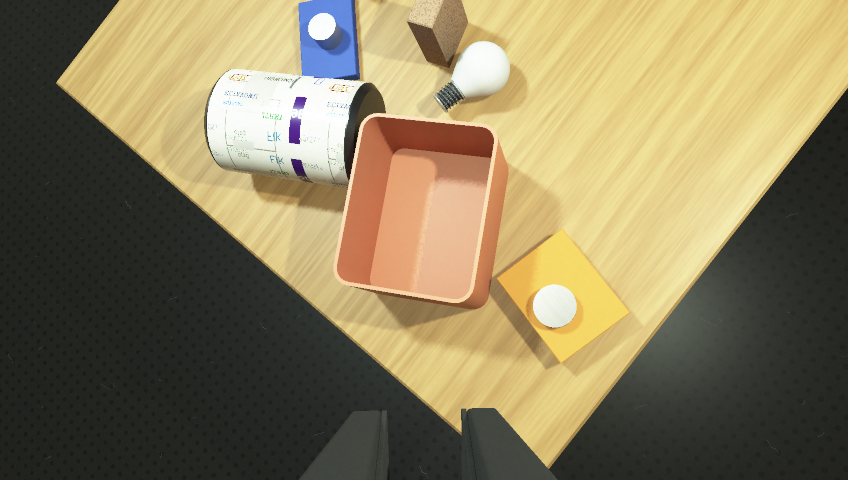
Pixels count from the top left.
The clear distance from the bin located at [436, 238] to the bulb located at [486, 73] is 2.3 cm.
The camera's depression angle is 75 deg.
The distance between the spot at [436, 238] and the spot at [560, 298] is 10.1 cm.
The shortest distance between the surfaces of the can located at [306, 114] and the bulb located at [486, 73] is 3.5 cm.
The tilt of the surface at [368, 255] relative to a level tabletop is 90 deg.
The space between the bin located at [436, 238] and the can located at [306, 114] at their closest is 0.4 cm.
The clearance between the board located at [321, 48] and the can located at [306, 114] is 1.4 cm.
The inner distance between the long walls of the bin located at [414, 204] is 8.5 cm.
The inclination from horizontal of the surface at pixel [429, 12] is 0 deg.
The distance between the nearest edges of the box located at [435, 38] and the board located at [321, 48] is 5.3 cm.
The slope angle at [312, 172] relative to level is 66 deg.
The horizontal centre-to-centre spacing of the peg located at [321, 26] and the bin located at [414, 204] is 17.0 cm.
